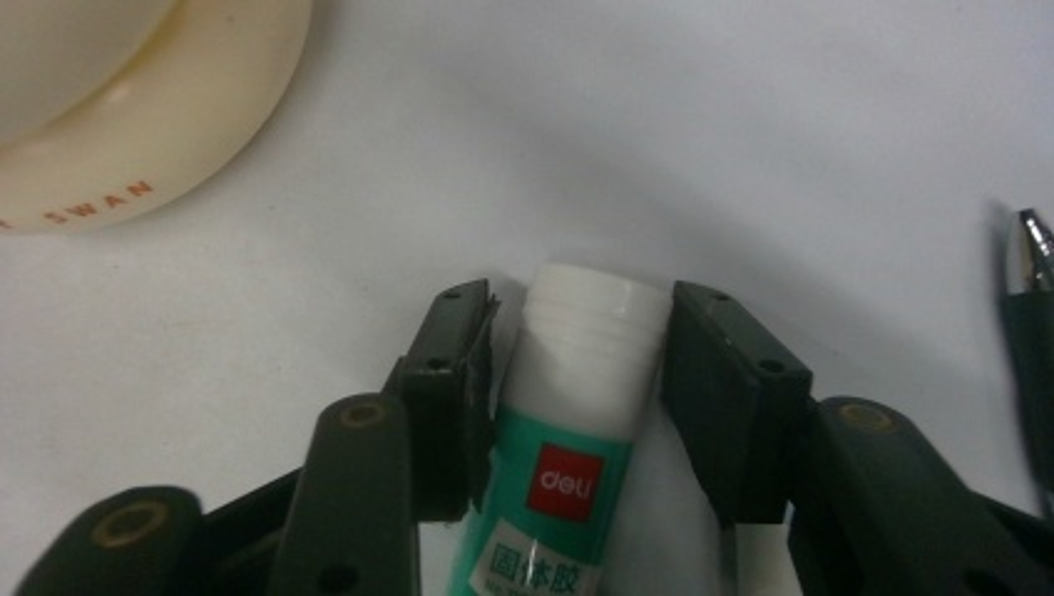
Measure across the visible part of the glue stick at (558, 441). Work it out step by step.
True size ≈ 2.0 cm
Edges: (499, 425), (631, 461)
Apparent size = √((631 − 499)² + (461 − 425)²) = 137 px
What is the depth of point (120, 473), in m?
0.109
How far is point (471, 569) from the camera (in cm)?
8.6
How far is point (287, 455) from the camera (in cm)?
10.9
